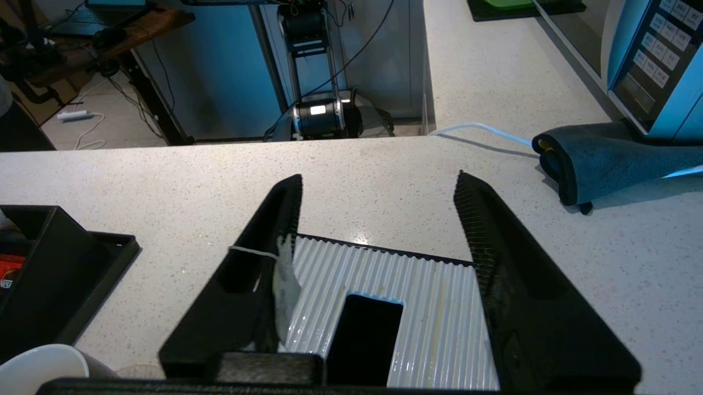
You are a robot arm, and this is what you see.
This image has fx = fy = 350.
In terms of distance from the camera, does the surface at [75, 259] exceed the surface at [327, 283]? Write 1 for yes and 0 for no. 1
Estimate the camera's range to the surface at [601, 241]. approx. 0.348 metres
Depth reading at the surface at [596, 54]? approx. 0.483 metres
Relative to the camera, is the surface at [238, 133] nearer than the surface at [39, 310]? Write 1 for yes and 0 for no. 0
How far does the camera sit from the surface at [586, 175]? approx. 0.359 metres
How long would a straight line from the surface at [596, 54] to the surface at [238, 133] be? approx. 1.653 metres
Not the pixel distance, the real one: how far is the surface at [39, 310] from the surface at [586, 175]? approx. 0.556 metres
